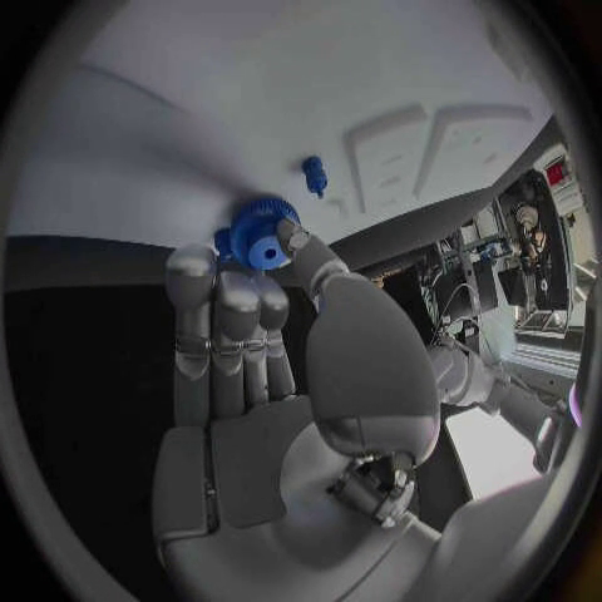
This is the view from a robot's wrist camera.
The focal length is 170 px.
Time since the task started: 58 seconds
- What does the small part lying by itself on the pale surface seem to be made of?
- Plastic, by the look of it.
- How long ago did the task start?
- 58 seconds ago.
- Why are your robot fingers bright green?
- They aren't green; they're grey.
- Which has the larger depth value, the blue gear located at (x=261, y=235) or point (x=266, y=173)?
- The blue gear located at (x=261, y=235).
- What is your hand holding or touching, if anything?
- My hand is touching a blue gear-like part with a ridged edge.
